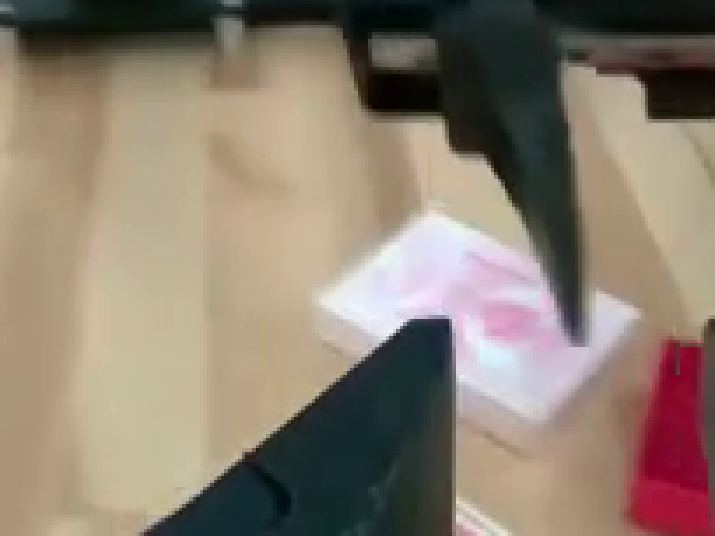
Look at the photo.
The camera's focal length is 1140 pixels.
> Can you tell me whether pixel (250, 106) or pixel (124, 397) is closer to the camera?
pixel (124, 397)
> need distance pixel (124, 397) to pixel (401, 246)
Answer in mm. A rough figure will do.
approx. 108 millimetres
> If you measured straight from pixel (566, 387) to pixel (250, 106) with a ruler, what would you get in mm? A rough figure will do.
approx. 225 millimetres
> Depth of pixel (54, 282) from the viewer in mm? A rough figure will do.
approx. 436 millimetres
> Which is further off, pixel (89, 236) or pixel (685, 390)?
pixel (89, 236)
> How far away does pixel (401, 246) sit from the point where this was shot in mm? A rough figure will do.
approx. 417 millimetres
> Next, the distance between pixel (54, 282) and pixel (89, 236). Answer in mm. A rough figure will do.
approx. 27 millimetres
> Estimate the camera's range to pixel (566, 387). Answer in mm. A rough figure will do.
approx. 366 millimetres
